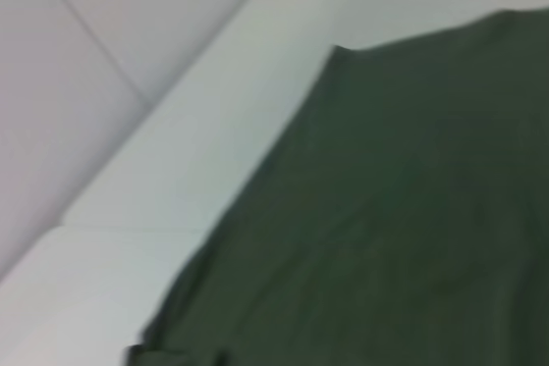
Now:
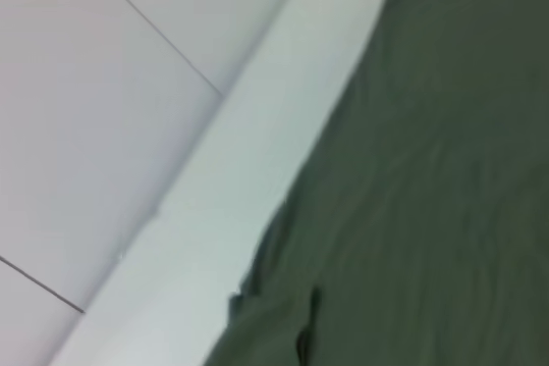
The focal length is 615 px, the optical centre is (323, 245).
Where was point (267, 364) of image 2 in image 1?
out of view
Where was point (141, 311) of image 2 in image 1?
[27, 336]
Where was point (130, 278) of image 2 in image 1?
[20, 294]
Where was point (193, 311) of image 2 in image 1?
[84, 350]
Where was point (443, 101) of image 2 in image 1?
[373, 177]
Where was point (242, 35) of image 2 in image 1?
[179, 46]
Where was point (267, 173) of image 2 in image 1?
[186, 208]
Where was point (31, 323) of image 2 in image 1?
out of view
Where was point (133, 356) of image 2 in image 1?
out of view
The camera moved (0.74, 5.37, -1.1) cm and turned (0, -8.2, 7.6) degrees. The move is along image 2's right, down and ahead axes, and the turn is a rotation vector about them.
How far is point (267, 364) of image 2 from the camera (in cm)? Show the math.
Same point in image 1: out of view, so can't triangulate
Depth: about 45.5 cm
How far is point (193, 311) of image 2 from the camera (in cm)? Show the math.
Same point in image 1: (84, 350)
Lens distortion: small
With the camera's turn undone = (84, 350) rotated by (0, 8.2, -7.6) degrees = (195, 369)
Shift in y = 369 - 311 = 58 px
Pixels from centre = 369 - 245 = 124 px
Depth = (focal length * move down - pixels from centre * move ahead) / shift = (615 * 5.37 - 124 * (-1.1)) / 58 = (3302.55 - (-136.4)) / 58 = 3438.95 / 58 = 59.3 cm
